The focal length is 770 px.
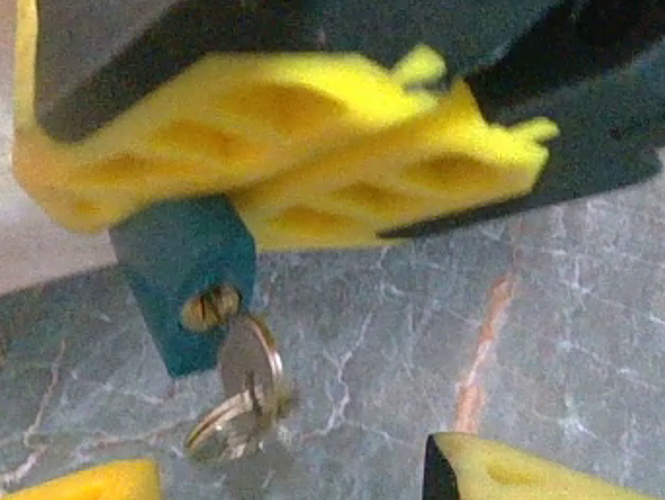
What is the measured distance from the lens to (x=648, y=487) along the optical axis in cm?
18.4

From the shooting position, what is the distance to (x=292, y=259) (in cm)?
20.7

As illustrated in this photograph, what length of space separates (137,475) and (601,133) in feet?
0.199

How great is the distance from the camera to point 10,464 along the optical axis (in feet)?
0.554

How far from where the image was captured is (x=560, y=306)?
0.683 feet

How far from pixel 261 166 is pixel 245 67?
0.065ft

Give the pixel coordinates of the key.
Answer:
(244,395)

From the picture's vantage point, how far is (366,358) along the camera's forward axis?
19.3 cm

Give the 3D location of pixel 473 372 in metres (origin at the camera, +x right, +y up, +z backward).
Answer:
(0.035, -0.030, -0.195)

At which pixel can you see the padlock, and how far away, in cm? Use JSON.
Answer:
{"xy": [185, 288], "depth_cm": 8.7}

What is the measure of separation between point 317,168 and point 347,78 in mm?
19

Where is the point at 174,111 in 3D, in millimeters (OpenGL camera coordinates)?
(-14, 12, -66)

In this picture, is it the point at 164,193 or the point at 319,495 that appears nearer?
the point at 164,193

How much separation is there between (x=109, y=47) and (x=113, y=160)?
0.068 ft

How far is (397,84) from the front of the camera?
0.206 ft

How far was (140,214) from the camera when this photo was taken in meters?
0.089

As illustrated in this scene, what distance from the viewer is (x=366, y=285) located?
0.674ft

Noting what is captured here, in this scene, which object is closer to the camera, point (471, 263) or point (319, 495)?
point (319, 495)
